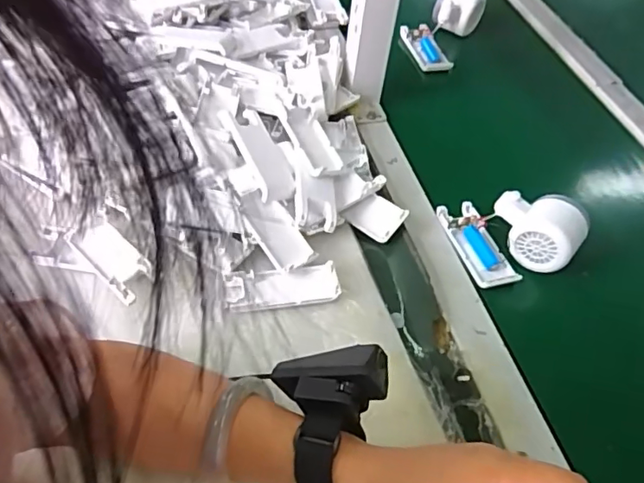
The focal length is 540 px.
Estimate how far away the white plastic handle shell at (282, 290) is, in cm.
47.5
